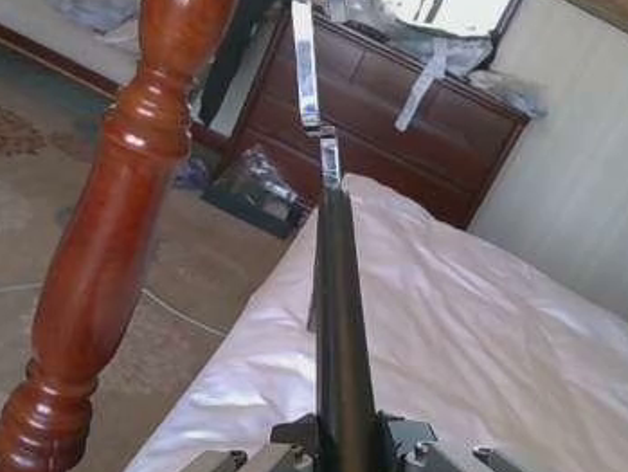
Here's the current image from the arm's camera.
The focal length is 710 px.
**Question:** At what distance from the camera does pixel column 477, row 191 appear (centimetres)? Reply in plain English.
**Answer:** The photo places pixel column 477, row 191 at a depth of 322 cm.

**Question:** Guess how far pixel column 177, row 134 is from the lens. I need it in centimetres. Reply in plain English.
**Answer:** The camera is separated from pixel column 177, row 134 by 68 cm.

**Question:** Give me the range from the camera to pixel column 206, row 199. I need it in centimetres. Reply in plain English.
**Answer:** Pixel column 206, row 199 appears at a camera distance of 303 cm.

